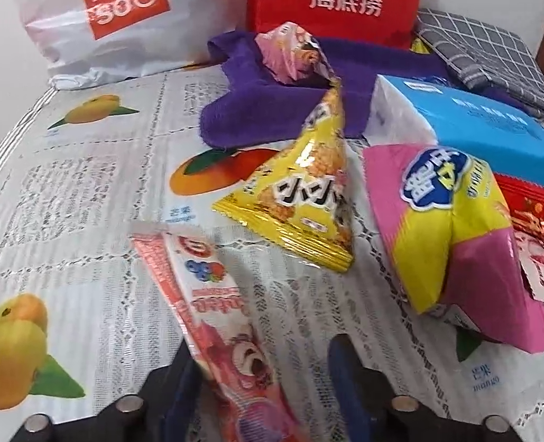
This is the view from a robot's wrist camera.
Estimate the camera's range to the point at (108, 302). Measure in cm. 13.0 cm
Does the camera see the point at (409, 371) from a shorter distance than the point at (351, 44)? yes
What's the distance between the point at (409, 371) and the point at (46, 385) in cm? 15.1 cm
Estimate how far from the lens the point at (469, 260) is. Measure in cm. 11.2 cm
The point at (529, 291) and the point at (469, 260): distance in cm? 4.3 cm
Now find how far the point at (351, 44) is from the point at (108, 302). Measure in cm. 40.2 cm
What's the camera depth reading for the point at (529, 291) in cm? 11.3 cm
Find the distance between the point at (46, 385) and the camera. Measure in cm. 9.7 cm
